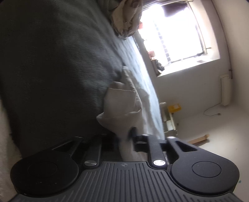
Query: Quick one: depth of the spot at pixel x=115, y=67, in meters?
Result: 0.306 m
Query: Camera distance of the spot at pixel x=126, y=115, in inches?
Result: 5.6 in
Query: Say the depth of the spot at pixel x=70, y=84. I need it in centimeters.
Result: 12.8 cm
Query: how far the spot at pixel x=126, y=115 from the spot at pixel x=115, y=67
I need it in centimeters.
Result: 19.8 cm
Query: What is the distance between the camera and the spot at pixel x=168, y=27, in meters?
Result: 2.258 m
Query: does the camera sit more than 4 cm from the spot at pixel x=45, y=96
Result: yep
